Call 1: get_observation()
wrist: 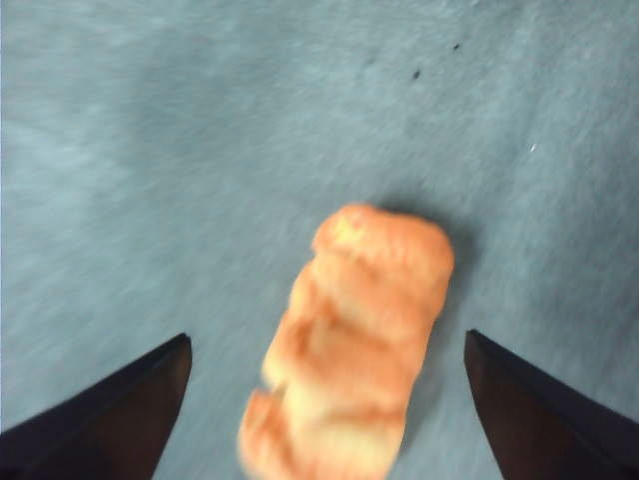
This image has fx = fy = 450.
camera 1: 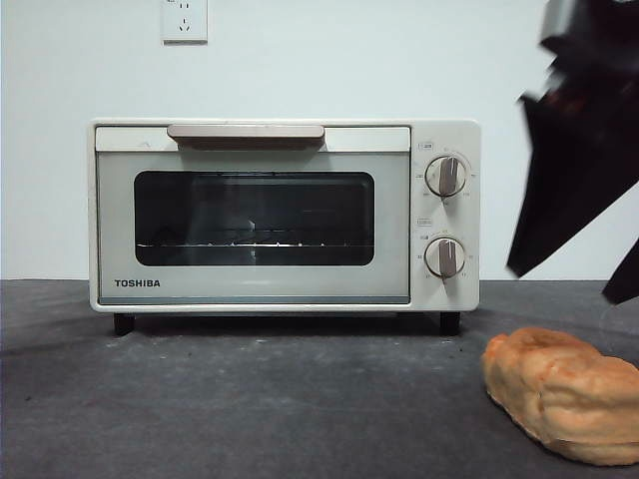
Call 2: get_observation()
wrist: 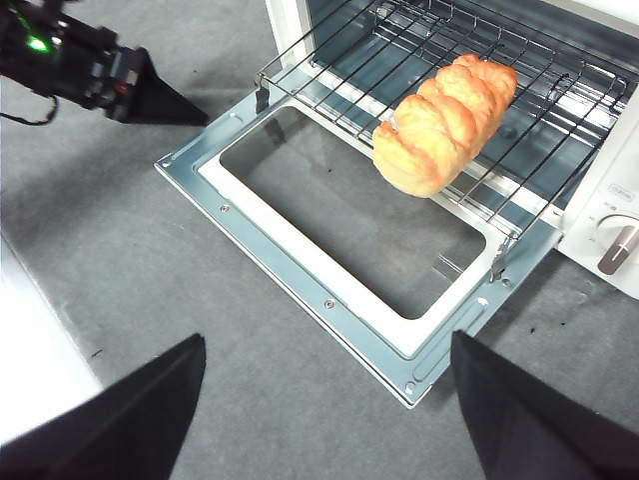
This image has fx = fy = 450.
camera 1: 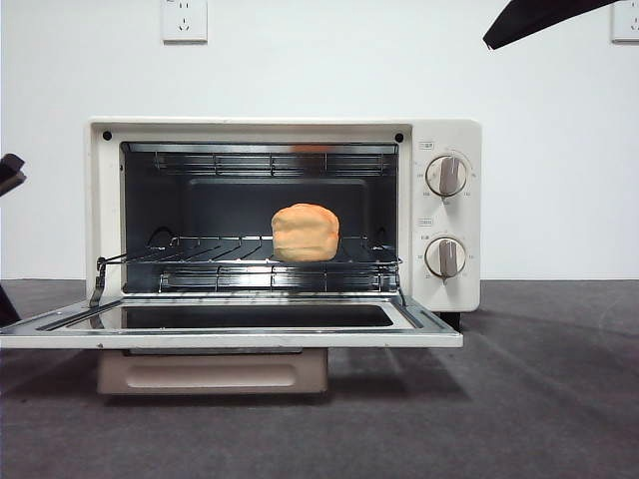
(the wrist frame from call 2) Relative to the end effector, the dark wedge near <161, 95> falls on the left.
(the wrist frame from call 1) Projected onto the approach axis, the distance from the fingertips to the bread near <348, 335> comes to 1.3 inches.
